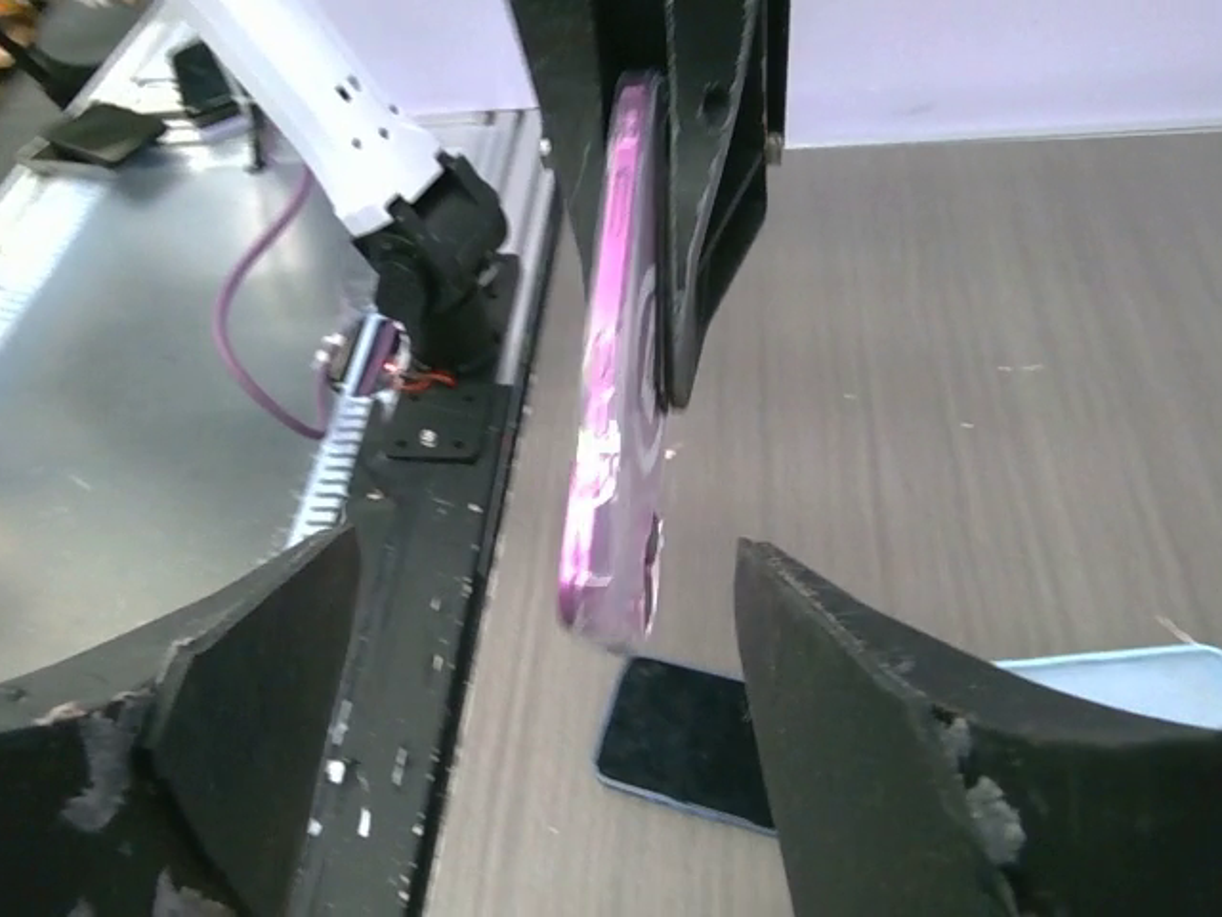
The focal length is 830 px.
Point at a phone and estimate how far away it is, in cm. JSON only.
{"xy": [674, 755], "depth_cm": 42.0}
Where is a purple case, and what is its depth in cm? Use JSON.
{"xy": [611, 507], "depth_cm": 17.8}
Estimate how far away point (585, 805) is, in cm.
42.1
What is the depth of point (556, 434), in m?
0.56
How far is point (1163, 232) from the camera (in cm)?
58.2
